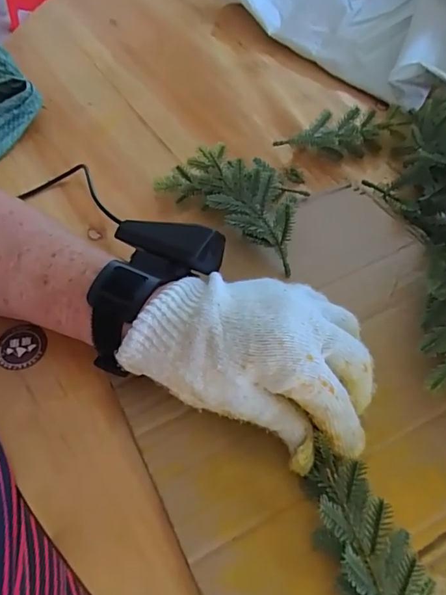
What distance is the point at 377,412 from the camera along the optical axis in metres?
0.28

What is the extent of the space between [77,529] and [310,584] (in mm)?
128

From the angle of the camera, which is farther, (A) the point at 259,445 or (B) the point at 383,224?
(B) the point at 383,224

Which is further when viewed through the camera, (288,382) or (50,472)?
(50,472)

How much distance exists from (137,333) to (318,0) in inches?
18.99

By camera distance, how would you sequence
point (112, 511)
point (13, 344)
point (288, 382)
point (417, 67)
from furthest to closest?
1. point (417, 67)
2. point (13, 344)
3. point (112, 511)
4. point (288, 382)

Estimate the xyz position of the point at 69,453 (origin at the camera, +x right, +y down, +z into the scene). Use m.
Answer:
(-0.093, 0.095, 0.282)

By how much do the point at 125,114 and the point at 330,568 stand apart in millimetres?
418

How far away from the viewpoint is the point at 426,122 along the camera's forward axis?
0.40 meters

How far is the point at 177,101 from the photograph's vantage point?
18.67 inches

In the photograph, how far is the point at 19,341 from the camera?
1.047 ft

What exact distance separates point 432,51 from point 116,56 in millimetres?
331

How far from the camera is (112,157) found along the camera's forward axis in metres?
0.42

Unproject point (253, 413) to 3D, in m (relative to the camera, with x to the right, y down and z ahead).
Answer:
(0.017, 0.063, 0.251)

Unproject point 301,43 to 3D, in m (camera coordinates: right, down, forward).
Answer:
(0.086, -0.277, 0.505)

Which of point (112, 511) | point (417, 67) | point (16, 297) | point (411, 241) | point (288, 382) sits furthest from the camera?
point (417, 67)

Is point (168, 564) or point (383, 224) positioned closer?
point (168, 564)

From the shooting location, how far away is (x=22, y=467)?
27.7cm

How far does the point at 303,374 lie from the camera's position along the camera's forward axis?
0.753ft

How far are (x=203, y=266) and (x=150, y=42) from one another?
0.38m

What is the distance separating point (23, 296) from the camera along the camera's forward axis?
0.937 ft

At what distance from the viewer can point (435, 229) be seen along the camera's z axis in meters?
0.35

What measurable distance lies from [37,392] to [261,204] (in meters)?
0.20
